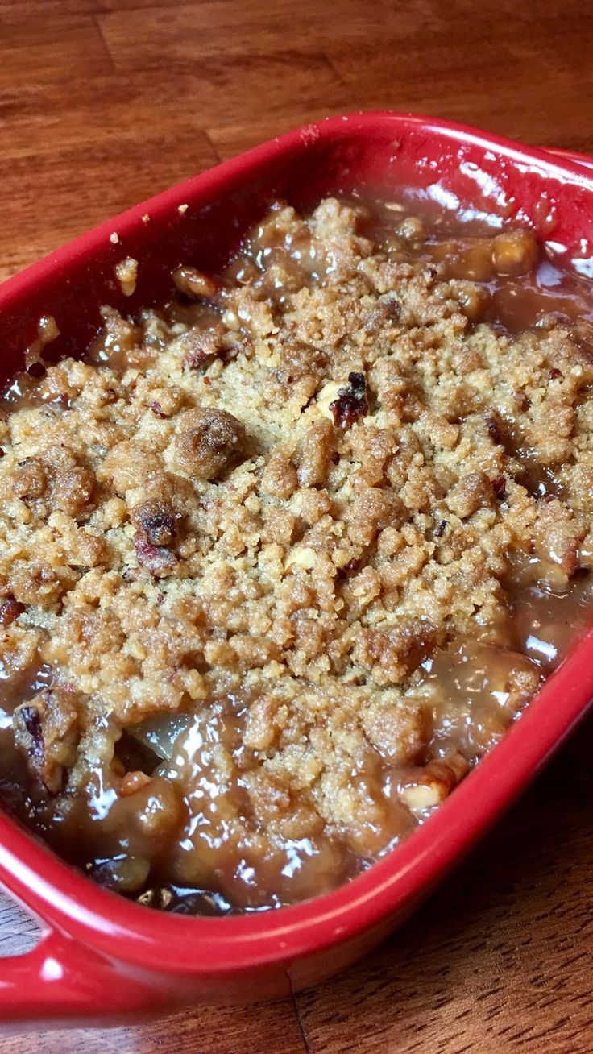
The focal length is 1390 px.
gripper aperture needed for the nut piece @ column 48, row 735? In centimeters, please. roughly 1.1 cm
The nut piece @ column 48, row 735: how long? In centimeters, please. roughly 1.8 cm
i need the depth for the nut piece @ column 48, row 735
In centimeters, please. roughly 23.9 cm
